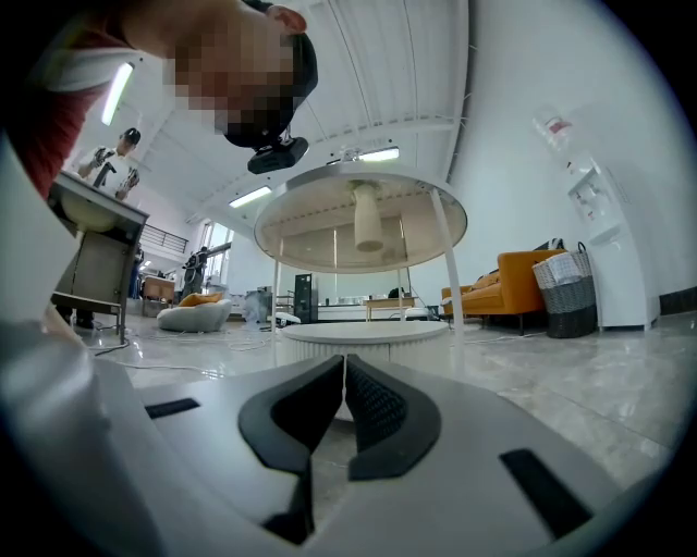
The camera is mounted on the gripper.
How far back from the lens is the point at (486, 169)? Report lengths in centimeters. Around 148.0 centimeters
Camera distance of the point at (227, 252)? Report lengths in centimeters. Around 538.3 centimeters
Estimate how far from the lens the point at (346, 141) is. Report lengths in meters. Around 2.056 meters
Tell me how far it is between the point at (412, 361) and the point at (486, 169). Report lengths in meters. Around 2.520 meters
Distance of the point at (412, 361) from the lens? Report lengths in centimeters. Around 24.6 centimeters
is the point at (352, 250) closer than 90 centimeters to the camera Yes
